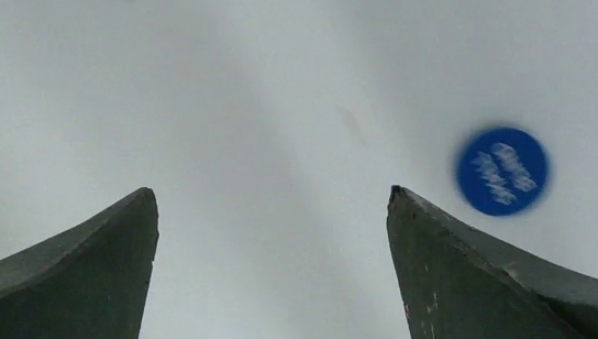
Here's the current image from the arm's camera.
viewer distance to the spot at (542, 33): 9.8 inches.
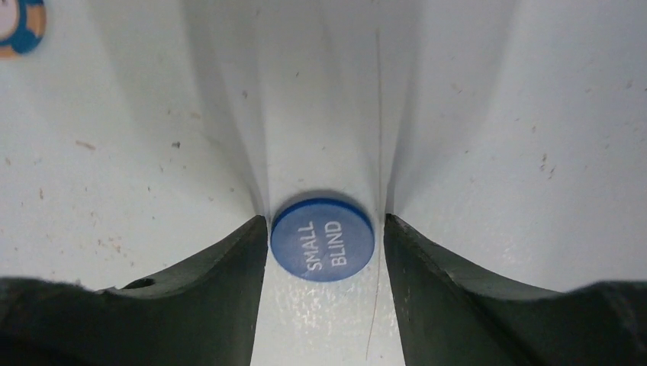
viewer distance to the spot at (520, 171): 5.4 inches.
